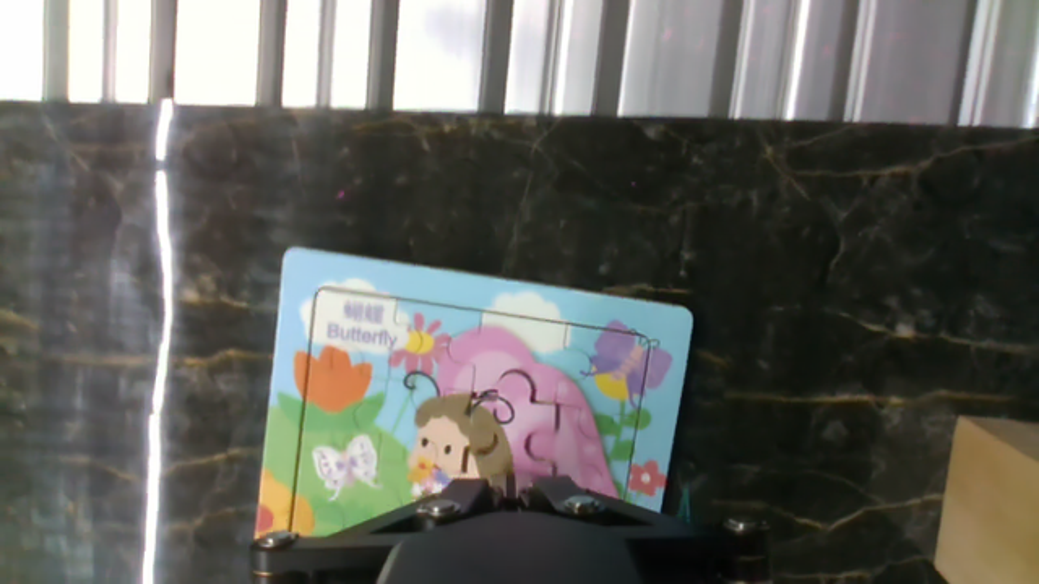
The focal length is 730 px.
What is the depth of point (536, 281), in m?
0.263
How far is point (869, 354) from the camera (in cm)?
25.9
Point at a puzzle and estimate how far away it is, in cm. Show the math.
Position in the image: (452, 375)
Opposite edges: (271, 390), (672, 432)
Apparent size = √((672 − 271)² + (432 − 390)²) = 403 px
Real size ≈ 14.7 cm
Distance from the camera = focal length × real size / apparent size = 730 × 14.7 / 403 = 26.6 cm
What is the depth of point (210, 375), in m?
0.275
